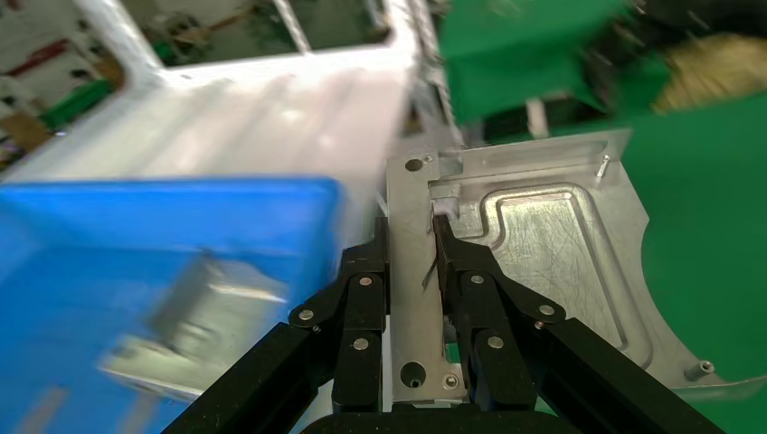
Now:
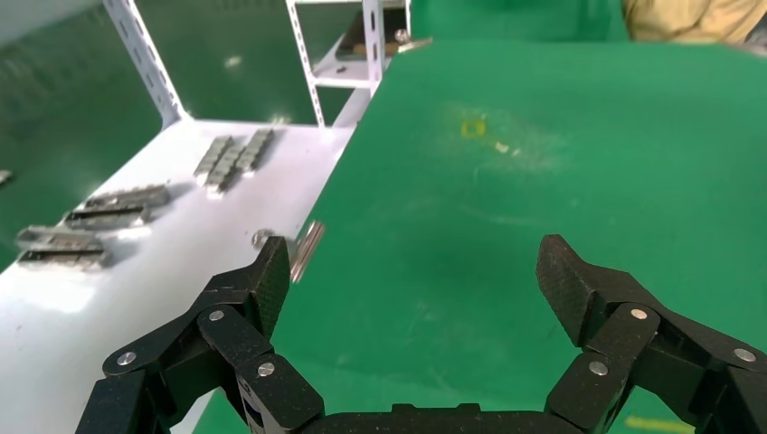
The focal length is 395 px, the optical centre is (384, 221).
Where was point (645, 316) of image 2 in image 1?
on the gripper
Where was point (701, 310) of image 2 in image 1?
out of view
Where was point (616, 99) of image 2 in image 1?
[732, 177]
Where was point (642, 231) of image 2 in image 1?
out of view
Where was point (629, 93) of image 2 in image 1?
[745, 168]
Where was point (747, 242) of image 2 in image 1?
out of view
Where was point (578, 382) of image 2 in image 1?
on the gripper
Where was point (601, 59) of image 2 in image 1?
[701, 130]
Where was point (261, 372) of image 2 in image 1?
on the gripper
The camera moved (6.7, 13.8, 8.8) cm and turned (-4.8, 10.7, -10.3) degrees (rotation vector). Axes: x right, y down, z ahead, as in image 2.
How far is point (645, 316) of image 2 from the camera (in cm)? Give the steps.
In image 1: it moves with the camera, so can't triangulate
Depth by eye ≈ 10.2 cm
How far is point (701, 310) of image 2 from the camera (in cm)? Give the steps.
In image 1: out of view, so can't triangulate
Depth by eye ≈ 32.3 cm
